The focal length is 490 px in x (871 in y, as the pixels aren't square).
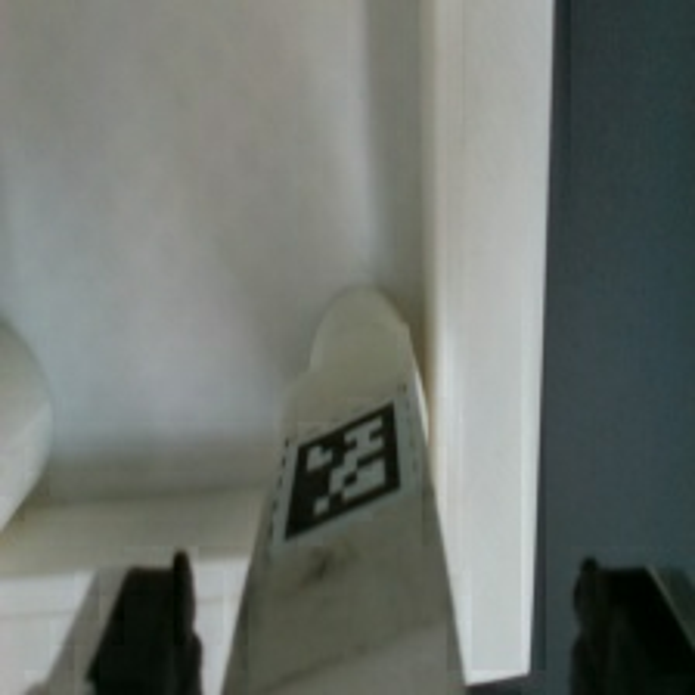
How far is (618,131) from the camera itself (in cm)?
14.5

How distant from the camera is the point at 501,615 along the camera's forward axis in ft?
0.46

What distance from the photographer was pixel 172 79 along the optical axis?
0.460ft

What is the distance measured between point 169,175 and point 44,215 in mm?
38

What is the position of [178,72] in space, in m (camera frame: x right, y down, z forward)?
(-0.049, -0.043, 0.140)

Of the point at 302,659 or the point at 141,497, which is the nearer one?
the point at 302,659

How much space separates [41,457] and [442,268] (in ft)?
0.41

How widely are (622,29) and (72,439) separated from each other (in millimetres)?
181

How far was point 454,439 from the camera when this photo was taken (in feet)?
0.43

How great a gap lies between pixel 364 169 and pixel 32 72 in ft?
0.32

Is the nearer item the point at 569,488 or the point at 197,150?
the point at 197,150

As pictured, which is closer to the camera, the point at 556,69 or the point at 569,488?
the point at 556,69

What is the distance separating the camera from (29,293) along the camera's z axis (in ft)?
0.49

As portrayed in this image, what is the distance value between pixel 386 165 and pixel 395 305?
0.94 inches

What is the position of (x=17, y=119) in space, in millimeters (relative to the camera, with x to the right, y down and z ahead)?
(-97, -36, 142)

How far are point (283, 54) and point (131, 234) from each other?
5.5cm

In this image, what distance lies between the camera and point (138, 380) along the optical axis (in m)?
0.15

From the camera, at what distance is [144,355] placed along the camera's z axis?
15.3 cm

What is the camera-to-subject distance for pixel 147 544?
14.4 cm

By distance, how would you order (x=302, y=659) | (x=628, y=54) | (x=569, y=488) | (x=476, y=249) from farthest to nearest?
(x=569, y=488), (x=628, y=54), (x=476, y=249), (x=302, y=659)

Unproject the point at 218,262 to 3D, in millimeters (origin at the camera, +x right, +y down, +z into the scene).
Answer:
(-41, -14, 149)

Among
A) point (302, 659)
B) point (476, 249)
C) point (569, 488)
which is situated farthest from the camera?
point (569, 488)

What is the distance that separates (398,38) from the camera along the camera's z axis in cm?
13.8
